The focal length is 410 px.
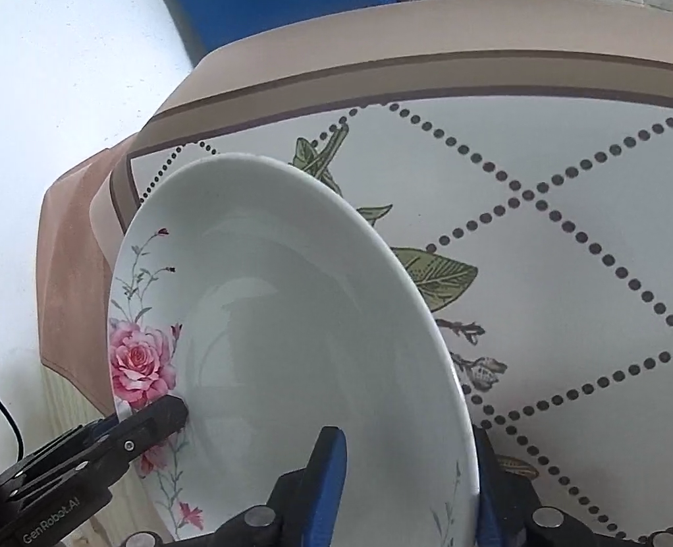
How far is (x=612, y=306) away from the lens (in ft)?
0.295

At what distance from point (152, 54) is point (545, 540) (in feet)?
2.309

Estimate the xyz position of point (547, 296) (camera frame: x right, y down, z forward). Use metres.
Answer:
(0.058, 0.005, 0.101)

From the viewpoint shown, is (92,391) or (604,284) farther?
(92,391)

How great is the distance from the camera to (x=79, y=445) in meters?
0.187

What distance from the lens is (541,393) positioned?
0.102 meters

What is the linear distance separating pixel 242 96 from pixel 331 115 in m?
0.054

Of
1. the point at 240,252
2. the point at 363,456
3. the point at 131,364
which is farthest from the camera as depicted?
the point at 131,364

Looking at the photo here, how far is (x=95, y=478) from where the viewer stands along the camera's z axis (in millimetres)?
136

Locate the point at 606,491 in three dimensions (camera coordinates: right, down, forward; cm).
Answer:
(7.9, 6.3, 8.8)

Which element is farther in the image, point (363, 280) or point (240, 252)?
point (240, 252)

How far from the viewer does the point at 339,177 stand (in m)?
0.143

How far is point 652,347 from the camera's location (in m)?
0.083

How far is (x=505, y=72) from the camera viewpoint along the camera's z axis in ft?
0.348

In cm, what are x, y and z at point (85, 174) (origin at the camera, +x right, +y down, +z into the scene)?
(-22.5, -9.5, 30.6)

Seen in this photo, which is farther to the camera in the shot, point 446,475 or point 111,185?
point 111,185

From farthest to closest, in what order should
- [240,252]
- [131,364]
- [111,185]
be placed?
[111,185] → [131,364] → [240,252]

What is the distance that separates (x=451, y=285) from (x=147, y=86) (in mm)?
615

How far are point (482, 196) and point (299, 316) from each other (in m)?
0.077

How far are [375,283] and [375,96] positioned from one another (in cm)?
7.0

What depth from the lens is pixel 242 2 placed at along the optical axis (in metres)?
0.487

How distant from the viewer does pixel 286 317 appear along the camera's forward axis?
15.4cm

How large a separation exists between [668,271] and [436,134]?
0.079 m
